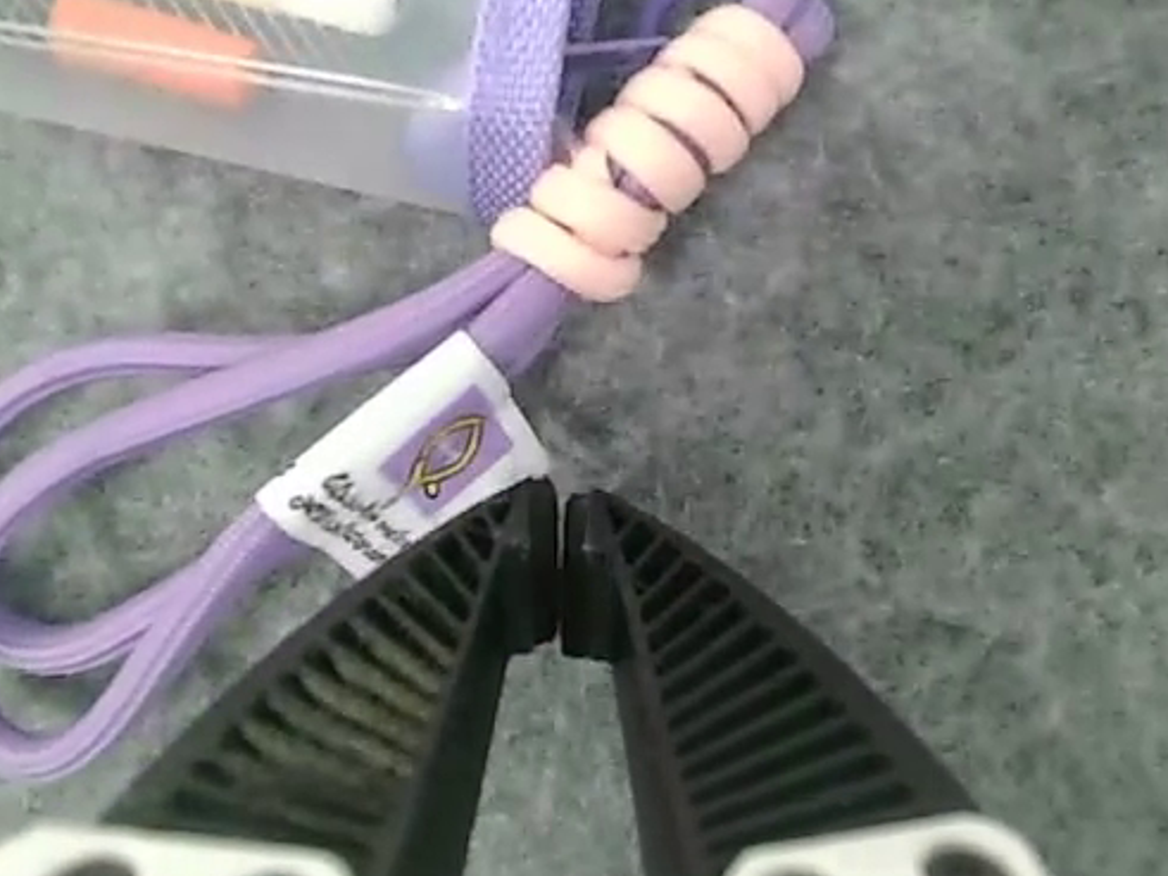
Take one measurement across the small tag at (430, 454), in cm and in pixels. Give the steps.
Actual span ≈ 3.0 cm
Edge pixels: (307, 544), (511, 396)
Apparent span = √((511 − 307)² + (544 − 396)²) = 252 px
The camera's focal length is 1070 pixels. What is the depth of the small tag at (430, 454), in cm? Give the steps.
Depth = focal length × actual span ÷ apparent span = 1070 × 3.0 ÷ 252 = 12.7 cm
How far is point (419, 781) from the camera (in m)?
0.086
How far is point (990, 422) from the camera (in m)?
0.139
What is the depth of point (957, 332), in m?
0.140
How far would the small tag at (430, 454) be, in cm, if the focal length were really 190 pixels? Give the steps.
Depth = focal length × actual span ÷ apparent span = 190 × 3.0 ÷ 252 = 2.3 cm
